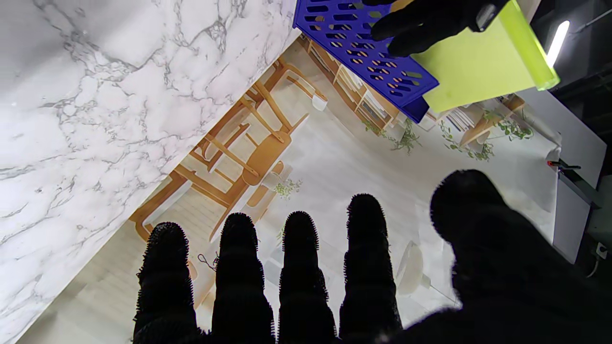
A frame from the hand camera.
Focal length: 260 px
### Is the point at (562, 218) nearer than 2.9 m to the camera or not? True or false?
True.

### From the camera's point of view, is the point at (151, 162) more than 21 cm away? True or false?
True.

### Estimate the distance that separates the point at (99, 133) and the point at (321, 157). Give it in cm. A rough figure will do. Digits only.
56

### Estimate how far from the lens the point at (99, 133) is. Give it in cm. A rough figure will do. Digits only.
23

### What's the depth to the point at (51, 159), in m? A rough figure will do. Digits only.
0.20

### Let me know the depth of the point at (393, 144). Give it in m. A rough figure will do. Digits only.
0.84

